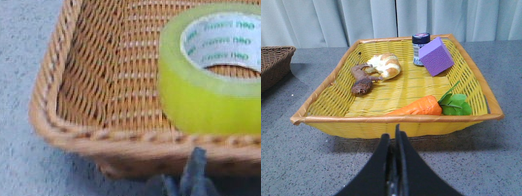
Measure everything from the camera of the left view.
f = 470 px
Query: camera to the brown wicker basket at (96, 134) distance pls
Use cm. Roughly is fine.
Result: 26 centimetres, roughly.
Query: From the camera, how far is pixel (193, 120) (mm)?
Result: Close to 306 millimetres.
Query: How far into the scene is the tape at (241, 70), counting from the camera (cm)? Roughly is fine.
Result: That's 38 centimetres.
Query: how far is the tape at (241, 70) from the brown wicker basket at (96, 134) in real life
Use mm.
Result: It's about 169 millimetres.
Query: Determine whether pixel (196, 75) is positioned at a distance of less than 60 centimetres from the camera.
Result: yes
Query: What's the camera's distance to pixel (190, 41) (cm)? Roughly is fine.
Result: I'd say 34 centimetres.
